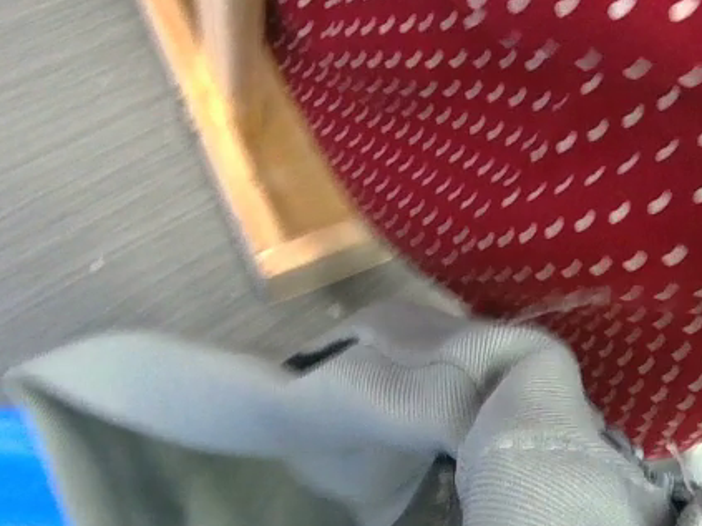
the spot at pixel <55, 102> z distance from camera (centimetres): 41.7
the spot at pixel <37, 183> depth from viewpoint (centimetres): 40.9
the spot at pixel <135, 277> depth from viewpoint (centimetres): 40.5
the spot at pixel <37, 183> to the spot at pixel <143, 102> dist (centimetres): 6.9
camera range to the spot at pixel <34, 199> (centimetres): 40.7
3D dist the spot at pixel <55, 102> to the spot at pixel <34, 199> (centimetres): 5.5
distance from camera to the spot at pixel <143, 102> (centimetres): 42.1
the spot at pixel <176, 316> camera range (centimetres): 40.3
